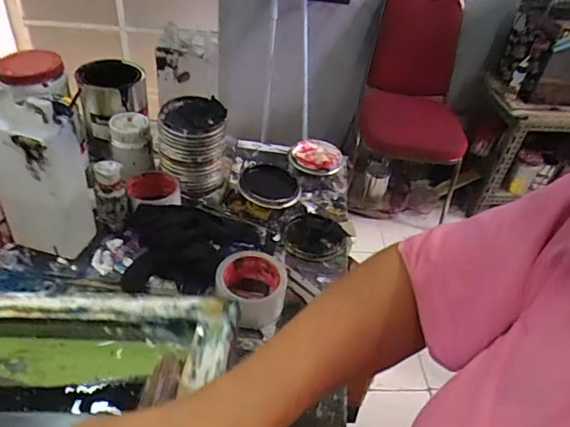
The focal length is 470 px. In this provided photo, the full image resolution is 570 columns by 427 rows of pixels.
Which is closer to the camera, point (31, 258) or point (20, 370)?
point (20, 370)

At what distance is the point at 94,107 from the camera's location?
76.9cm

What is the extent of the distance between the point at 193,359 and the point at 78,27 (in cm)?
200.2

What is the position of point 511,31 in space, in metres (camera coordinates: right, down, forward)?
(0.993, -0.796, 2.063)

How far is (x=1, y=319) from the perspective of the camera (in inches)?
19.22

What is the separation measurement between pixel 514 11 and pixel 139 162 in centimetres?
195.4

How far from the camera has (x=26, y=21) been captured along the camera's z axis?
6.716ft

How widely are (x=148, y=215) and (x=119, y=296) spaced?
0.214m

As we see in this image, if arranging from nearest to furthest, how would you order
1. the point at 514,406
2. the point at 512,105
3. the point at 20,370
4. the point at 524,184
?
the point at 514,406 < the point at 20,370 < the point at 512,105 < the point at 524,184

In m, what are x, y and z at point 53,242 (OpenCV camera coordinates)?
(-0.315, 0.039, 0.639)

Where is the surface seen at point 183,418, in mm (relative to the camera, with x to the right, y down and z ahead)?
(-63, 128, 294)

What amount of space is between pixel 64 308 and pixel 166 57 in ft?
1.481

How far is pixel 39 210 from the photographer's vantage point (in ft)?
1.972

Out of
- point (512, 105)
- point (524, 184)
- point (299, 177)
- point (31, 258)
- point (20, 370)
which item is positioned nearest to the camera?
point (20, 370)

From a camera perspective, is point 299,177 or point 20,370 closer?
point 20,370

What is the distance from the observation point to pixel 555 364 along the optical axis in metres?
0.234

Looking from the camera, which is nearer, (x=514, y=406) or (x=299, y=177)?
(x=514, y=406)

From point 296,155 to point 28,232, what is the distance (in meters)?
0.482

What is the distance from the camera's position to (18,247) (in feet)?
2.159

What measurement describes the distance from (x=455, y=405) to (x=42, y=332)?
427 mm

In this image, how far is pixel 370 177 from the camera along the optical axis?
2.080 metres

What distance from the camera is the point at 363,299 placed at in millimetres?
379

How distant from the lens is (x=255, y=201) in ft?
2.475
